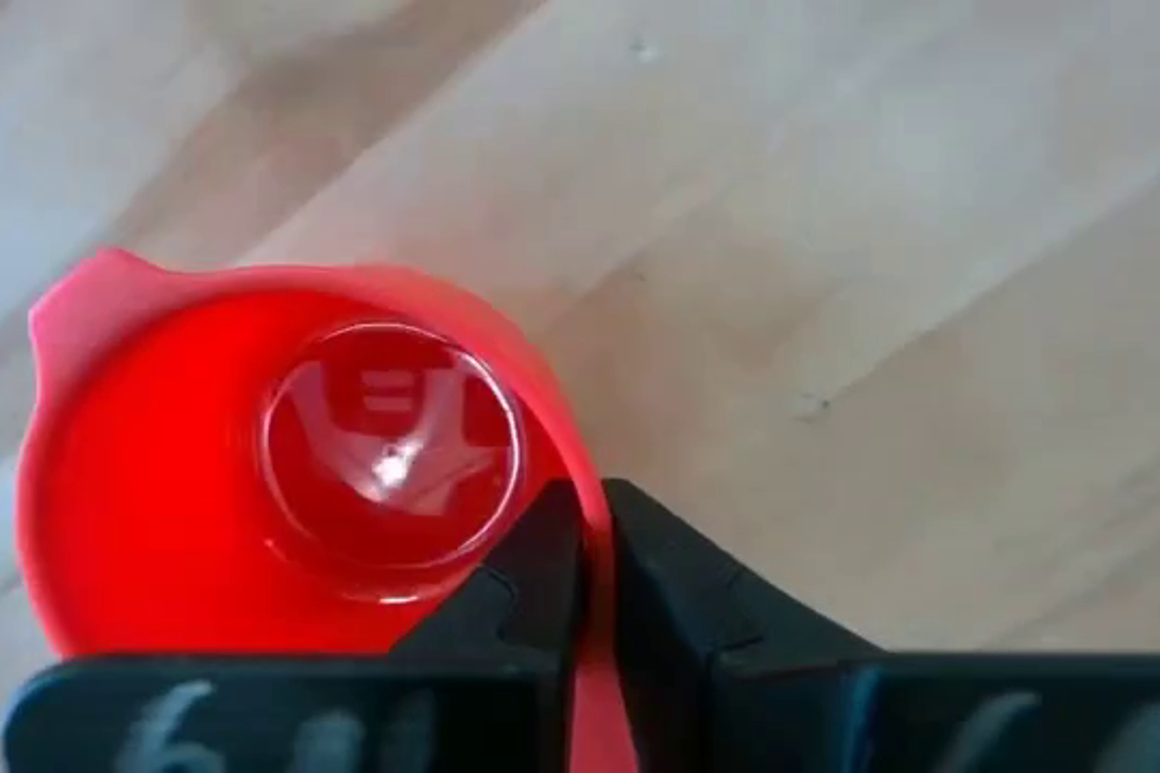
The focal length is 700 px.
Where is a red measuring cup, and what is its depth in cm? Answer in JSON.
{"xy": [299, 439], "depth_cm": 12.8}
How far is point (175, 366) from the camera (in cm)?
10.6
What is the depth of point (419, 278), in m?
0.118
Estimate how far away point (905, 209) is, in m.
0.122
